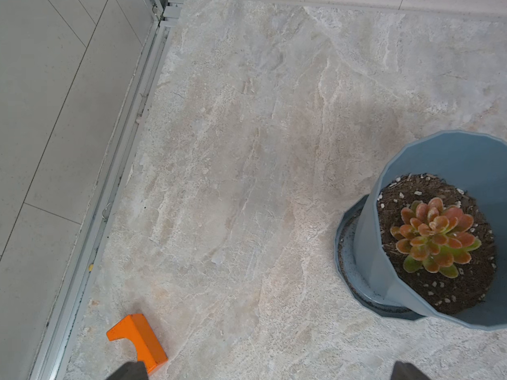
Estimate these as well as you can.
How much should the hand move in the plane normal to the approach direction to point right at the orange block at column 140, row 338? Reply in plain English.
Move the gripper 0.131 m left and 0.139 m down.

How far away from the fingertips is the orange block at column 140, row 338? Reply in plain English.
Distance from the fingertips to the orange block at column 140, row 338: 0.233 m.

